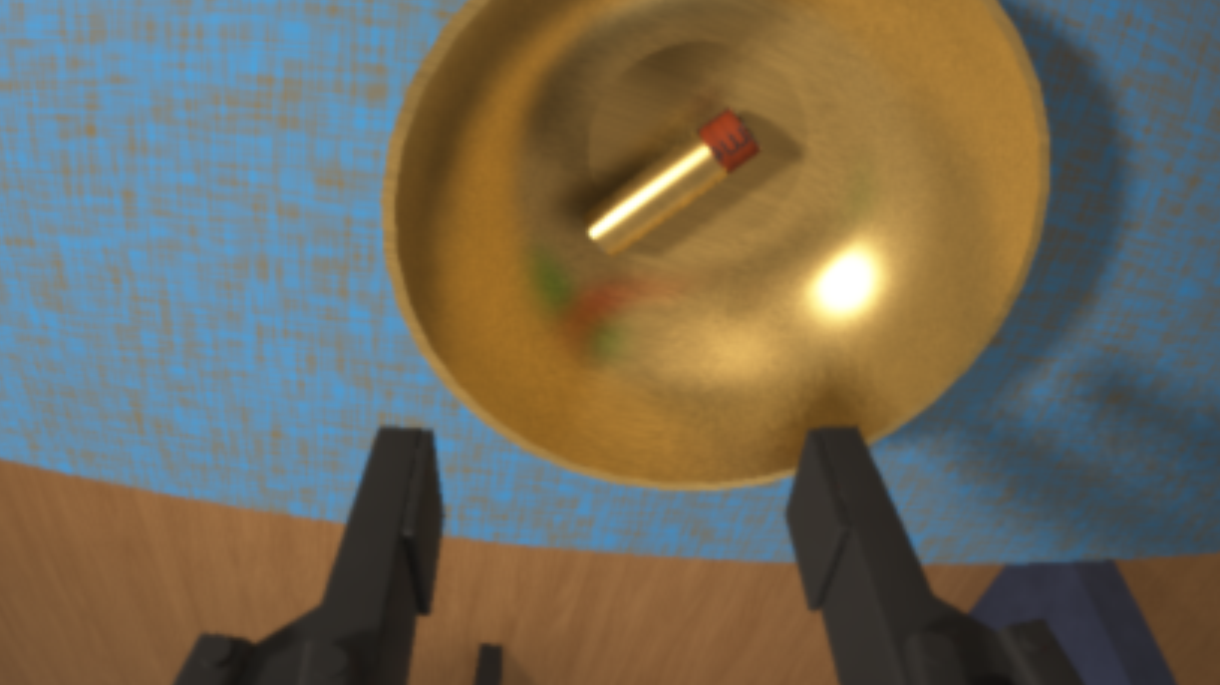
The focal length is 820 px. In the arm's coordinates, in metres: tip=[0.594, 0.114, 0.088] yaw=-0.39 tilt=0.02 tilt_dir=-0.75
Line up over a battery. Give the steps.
Battery: at (671, 183)
Spot straight below the gripper: (591, 187)
Error right in the picture ≈ 0.020 m
Error up in the picture ≈ 0.009 m
Picture right, in the arm's axes = (cos(yaw), sin(yaw)) = (cos(-0.39), sin(-0.39)) = (0.925, -0.380)
Picture up, in the arm's axes = (-sin(yaw), cos(yaw)) = (0.380, 0.925)
Move = error right * picture right + error up * picture up = 0.020 * (0.925, -0.380) + 0.009 * (0.380, 0.925) = (0.022, 0.001) m
Goal = tip + move = (0.594, 0.114) + (0.022, 0.001) = (0.616, 0.115) m
Length of the move = sqrt(0.022^2 + 0.001^2) = 0.022 m
Lined up to begin with (within 0.02 m)? 0.022 >= 0.02, so no
